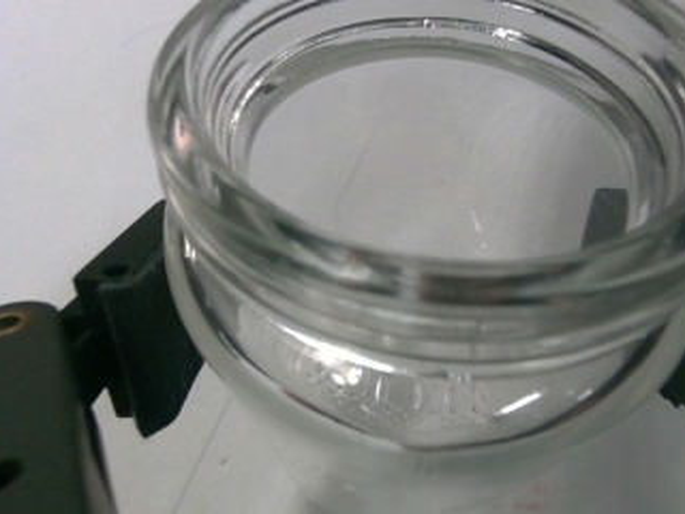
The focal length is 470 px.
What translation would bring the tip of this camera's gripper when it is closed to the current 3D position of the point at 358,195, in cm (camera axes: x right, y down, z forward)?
(-0.6, -2.5, 11.8)

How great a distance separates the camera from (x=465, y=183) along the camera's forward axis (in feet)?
0.744

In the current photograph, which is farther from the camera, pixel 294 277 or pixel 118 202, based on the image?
pixel 118 202

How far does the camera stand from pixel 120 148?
9.92 inches

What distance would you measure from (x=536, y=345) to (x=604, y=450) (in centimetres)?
12.2

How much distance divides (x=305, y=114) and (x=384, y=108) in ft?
0.143

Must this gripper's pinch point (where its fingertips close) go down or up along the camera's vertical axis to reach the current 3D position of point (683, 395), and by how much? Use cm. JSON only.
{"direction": "down", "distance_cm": 2.9}

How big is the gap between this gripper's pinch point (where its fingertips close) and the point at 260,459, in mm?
106

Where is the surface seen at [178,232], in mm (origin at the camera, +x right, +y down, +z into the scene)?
(-30, -5, 90)

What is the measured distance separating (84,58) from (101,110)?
0.168 feet

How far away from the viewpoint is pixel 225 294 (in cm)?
8.4

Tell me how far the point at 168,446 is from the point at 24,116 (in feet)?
0.678

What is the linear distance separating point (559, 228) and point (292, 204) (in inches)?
5.01

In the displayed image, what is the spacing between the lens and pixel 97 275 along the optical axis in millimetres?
79

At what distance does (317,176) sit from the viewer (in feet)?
0.764

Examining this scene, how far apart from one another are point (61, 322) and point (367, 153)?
0.612 ft

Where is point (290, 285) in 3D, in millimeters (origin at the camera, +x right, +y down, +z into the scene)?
(-9, 5, 81)

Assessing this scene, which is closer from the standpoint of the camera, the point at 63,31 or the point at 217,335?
the point at 217,335

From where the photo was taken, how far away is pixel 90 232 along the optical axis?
0.735ft

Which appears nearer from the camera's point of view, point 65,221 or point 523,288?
point 523,288

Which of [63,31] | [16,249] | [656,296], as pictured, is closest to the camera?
[656,296]

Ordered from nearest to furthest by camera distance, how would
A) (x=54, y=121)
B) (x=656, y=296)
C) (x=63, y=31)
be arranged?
(x=656, y=296), (x=54, y=121), (x=63, y=31)

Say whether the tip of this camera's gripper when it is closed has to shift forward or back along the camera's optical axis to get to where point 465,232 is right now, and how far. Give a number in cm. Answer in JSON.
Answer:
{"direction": "forward", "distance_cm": 10.4}

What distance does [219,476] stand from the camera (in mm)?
165

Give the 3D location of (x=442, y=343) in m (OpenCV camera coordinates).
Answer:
(0.017, 0.014, 0.076)

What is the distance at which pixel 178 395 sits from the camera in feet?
0.284

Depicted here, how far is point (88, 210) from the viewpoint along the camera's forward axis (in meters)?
0.231
